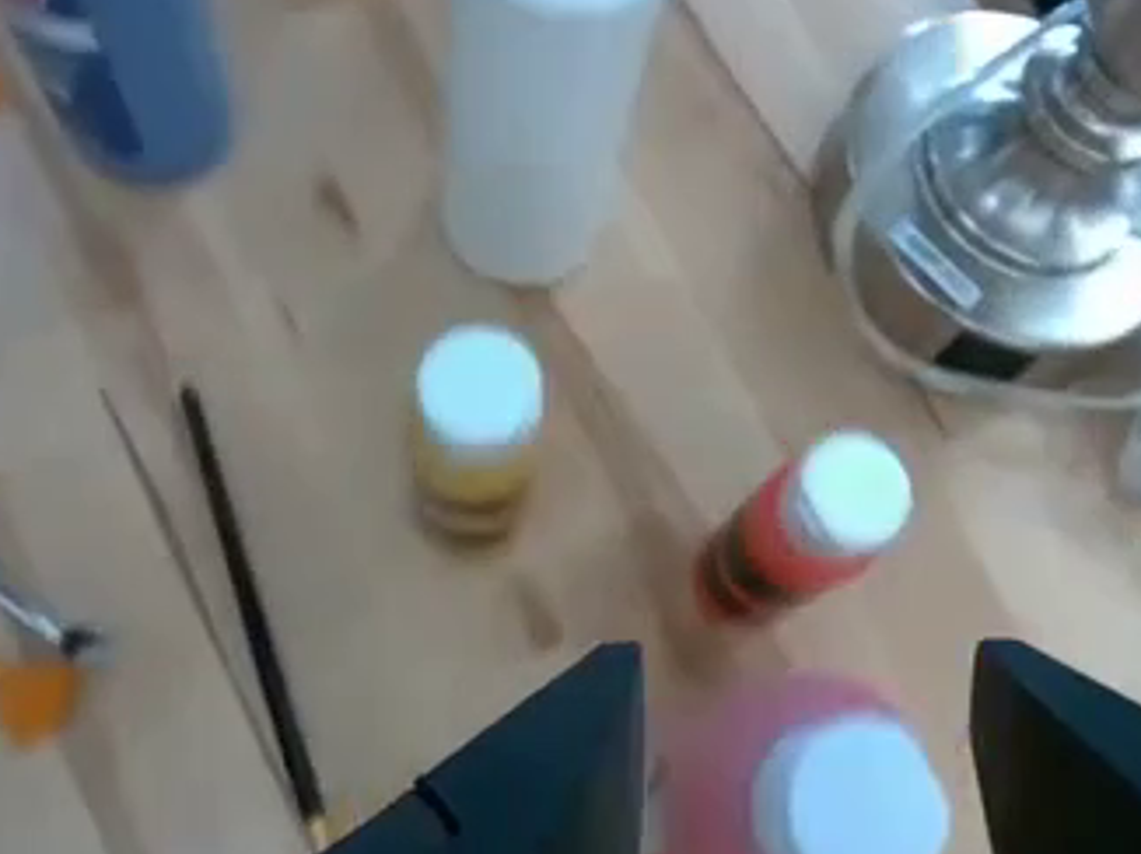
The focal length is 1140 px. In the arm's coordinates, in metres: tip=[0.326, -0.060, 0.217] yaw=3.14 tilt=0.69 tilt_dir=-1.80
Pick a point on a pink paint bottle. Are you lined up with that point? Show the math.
Pink paint bottle: pixel (817, 813)
Going straight down, the gripper lands at: (618, 810)
Offset right in the picture ~ 0.017 m
Offset up in the picture ~ -0.007 m
Picture right, in the arm's axes = (cos(yaw), sin(yaw)) = (cos(3.14), sin(3.14)) = (-1.000, 0.002)
Picture up, in the arm's axes = (-sin(yaw), cos(yaw)) = (-0.002, -1.000)
Move = offset right * picture right + offset up * picture up = 0.017 * (-1.000, 0.002) + (-0.007) * (-0.002, -1.000) = (-0.017, 0.007) m
Goal = tip + move = (0.326, -0.060) + (-0.017, 0.007) = (0.309, -0.053) m
Length of the move = sqrt((-0.017)**2 + 0.007**2) = 0.018 m
Lined up (within 0.02 m)? 0.018 < 0.02, so yes
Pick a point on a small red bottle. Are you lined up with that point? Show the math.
Small red bottle: pixel (796, 540)
Going straight down, the gripper lands at: (618, 810)
Offset right in the picture ~ 0.033 m
Offset up in the picture ~ 0.059 m
Picture right, in the arm's axes = (cos(yaw), sin(yaw)) = (cos(3.14), sin(3.14)) = (-1.000, 0.002)
Picture up, in the arm's axes = (-sin(yaw), cos(yaw)) = (-0.002, -1.000)
Move = offset right * picture right + offset up * picture up = 0.033 * (-1.000, 0.002) + 0.059 * (-0.002, -1.000) = (-0.033, -0.059) m
Goal = tip + move = (0.326, -0.060) + (-0.033, -0.059) = (0.293, -0.119) m
Length of the move = sqrt((-0.033)**2 + (-0.059)**2) = 0.068 m
Lined up (within 0.02 m)? 0.068 >= 0.02, so no
